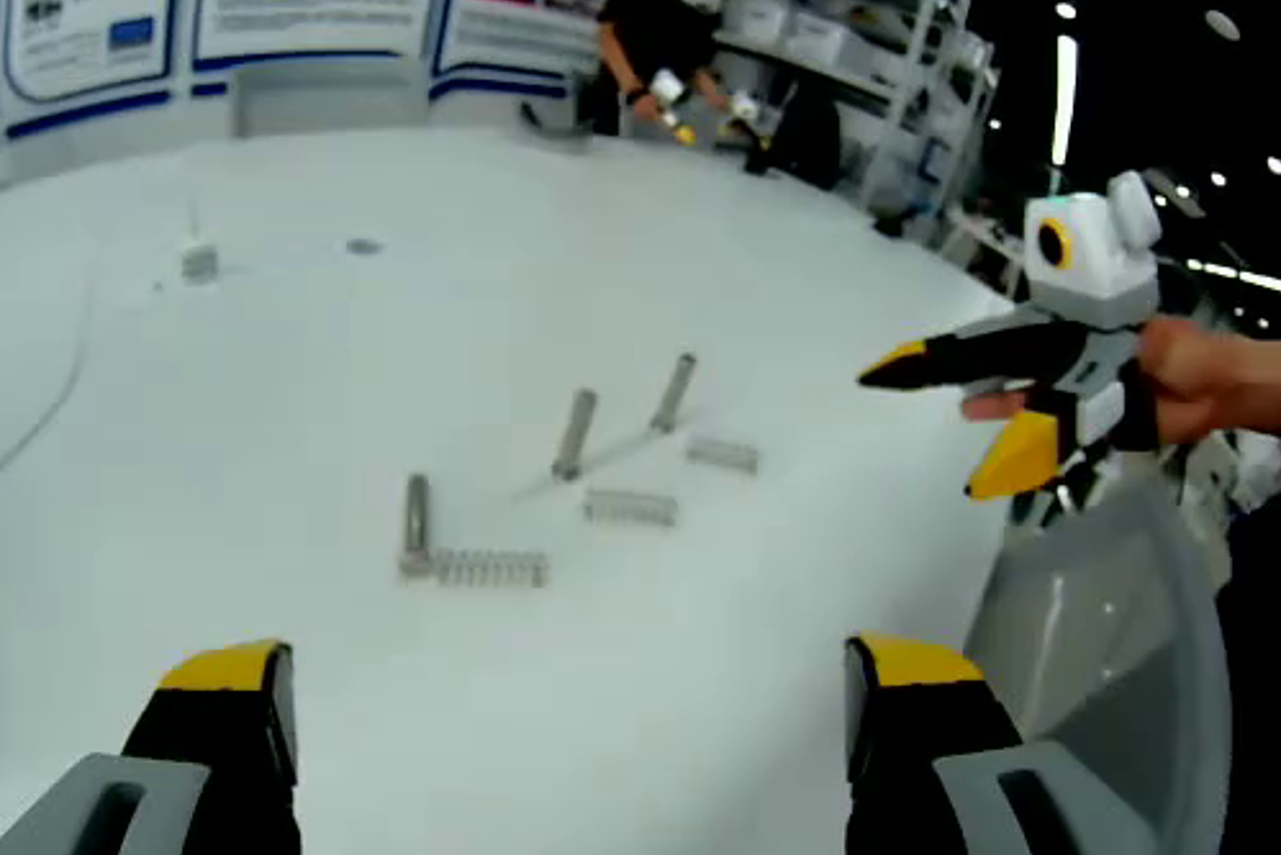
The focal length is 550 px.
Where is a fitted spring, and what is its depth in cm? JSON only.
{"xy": [491, 568], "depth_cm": 25.3}
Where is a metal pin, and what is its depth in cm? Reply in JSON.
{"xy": [566, 466], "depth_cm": 31.0}
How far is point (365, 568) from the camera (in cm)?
23.8
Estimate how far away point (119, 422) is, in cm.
26.0
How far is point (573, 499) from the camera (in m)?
0.304
